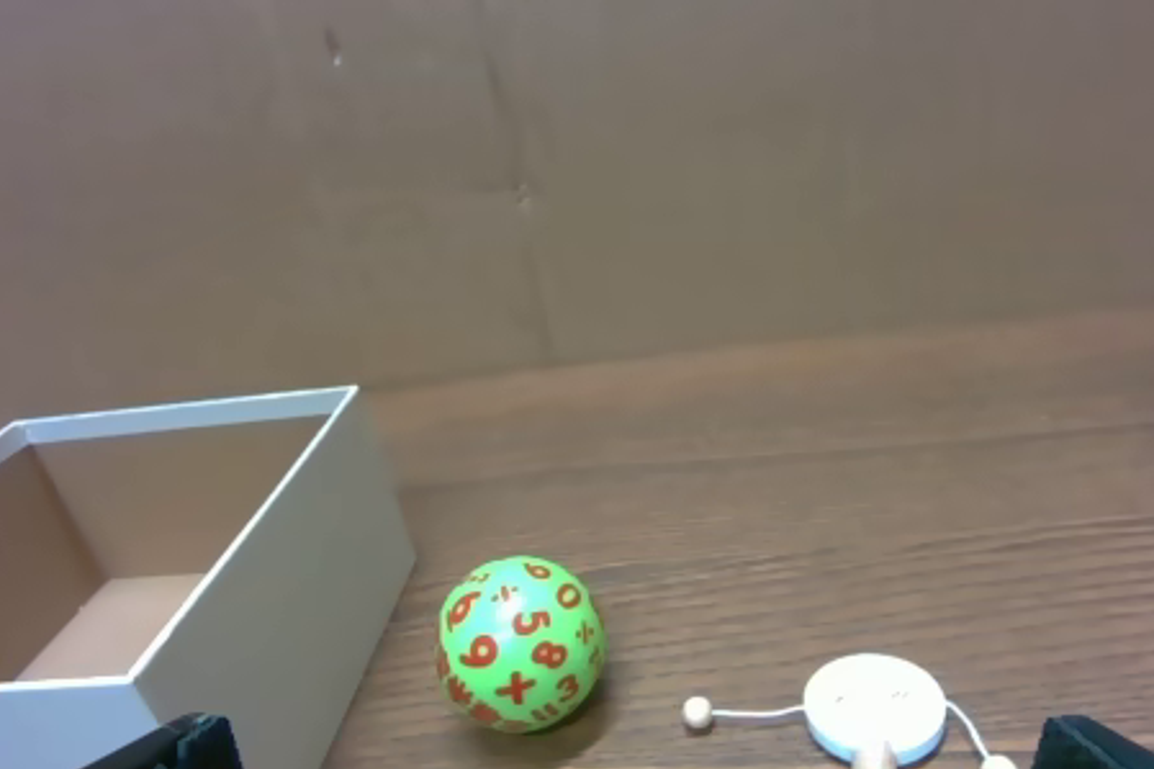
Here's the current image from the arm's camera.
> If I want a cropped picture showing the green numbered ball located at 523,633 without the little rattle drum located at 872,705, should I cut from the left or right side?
right
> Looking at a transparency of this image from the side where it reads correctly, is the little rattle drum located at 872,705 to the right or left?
right
